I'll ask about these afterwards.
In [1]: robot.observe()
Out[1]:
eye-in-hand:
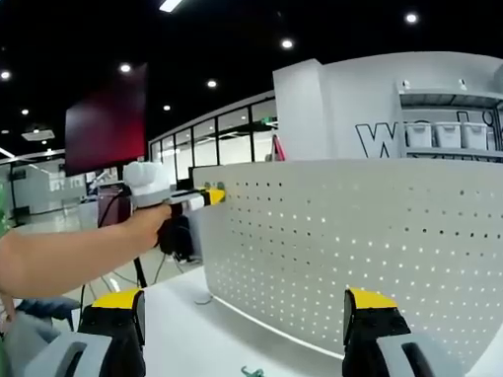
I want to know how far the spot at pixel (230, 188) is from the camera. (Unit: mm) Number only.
431

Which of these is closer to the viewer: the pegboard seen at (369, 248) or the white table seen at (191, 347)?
pegboard

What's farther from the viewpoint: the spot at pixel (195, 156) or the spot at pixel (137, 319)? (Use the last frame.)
spot at pixel (195, 156)

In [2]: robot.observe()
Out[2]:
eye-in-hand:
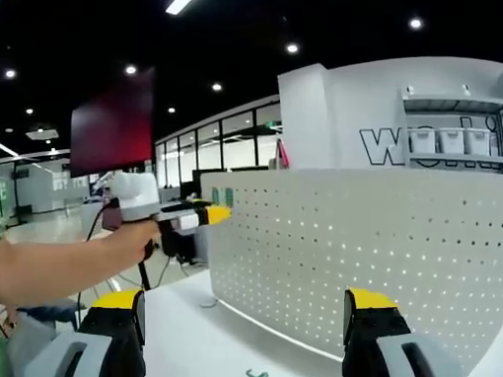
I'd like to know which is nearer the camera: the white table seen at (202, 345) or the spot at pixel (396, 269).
spot at pixel (396, 269)

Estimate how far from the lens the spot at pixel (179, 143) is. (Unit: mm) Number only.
5528

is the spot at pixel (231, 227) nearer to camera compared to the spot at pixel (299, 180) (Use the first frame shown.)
No.

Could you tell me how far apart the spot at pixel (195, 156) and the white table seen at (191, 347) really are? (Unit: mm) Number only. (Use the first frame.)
5166

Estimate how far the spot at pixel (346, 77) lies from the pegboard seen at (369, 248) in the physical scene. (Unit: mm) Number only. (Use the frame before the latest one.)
2835

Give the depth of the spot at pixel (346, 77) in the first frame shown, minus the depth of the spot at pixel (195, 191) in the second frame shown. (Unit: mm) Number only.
-694

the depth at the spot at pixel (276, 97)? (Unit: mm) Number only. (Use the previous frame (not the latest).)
2796

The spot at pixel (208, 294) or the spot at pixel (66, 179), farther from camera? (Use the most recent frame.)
spot at pixel (66, 179)

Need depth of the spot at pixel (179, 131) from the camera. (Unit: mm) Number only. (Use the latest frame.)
5665

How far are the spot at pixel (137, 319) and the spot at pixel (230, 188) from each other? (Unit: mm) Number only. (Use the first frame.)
362

